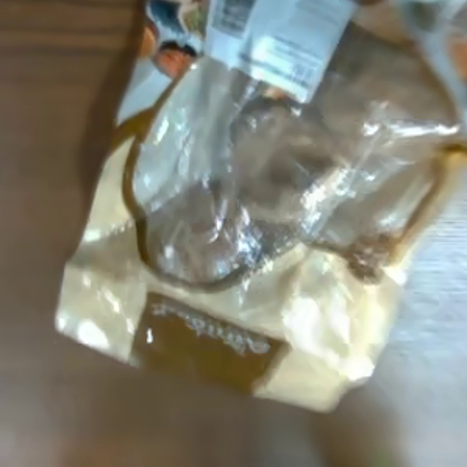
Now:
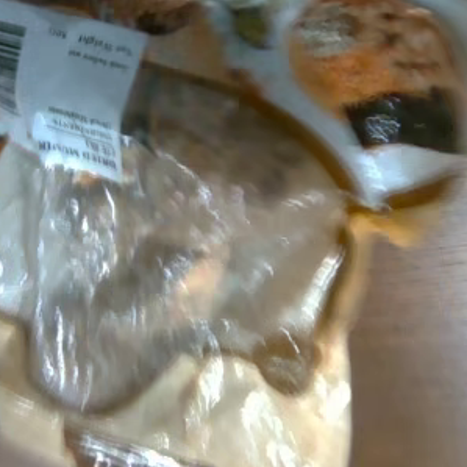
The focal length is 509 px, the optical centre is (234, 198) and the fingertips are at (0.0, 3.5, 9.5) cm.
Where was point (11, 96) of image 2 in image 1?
[239, 22]
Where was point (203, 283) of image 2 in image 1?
[334, 187]
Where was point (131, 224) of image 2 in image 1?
[296, 134]
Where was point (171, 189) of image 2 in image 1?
[341, 112]
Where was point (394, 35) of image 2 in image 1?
out of view
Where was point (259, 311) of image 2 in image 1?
[365, 215]
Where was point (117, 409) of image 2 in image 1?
[226, 285]
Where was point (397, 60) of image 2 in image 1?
out of view
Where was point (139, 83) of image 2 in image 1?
[345, 34]
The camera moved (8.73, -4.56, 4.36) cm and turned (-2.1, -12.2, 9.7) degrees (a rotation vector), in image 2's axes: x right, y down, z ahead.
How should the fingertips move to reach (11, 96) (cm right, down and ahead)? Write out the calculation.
Match in image 1: (239, 22)
Lens distortion: small
Without the rotation = (239, 22) rotated by (2.1, 12.2, -9.7) degrees = (317, -10)
Disparity in x = 317 − 11 = 306 px
Pixels from centre = 317 − 234 = 83 px
Depth = (focal length × move right − pixels from centre × move ahead) / disparity = (509 × 8.73 − 83 × 4.36) / 306 = (4443.57 − 361.88) / 306 = 4081.69 / 306 = 13.3 cm
Right of the camera = (x − centre x) × depth / focal length = (11 − 234) × 13.3 / 509 = -5.8 cm
Down from the camera = (y − centre y) × depth / focal length = (96 − 198) × 13.3 / 509 = -2.7 cm
Offset = (right, down, depth) − fingertips = (-5.8, -2.7, 13.3) − (0.0, 3.5, 9.5) = (-5.8, -6.2, 3.8) cm
Between the fingers? no
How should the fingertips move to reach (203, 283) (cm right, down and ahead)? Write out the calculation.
Match in image 1: (334, 187)
Lens distortion: small
Without the rotation = (334, 187) rotated by (2.1, 12.2, -9.7) degrees = (448, 139)
Disparity in x = 448 − 203 = 245 px
Pixels from centre = 448 − 234 = 214 px
Depth = (focal length × move right − pixels from centre × move ahead) / disparity = (509 × 8.73 − 214 × 4.36) / 245 = (4443.57 − 933.04) / 245 = 3510.53 / 245 = 14.3 cm
Right of the camera = (x − centre x) × depth / focal length = (203 − 234) × 14.3 / 509 = -0.9 cm
Down from the camera = (y − centre y) × depth / focal length = (283 − 198) × 14.3 / 509 = 2.4 cm
Offset = (right, down, depth) − fingertips = (-0.9, 2.4, 14.3) − (0.0, 3.5, 9.5) = (-0.9, -1.1, 4.8) cm
Between the fingers? no
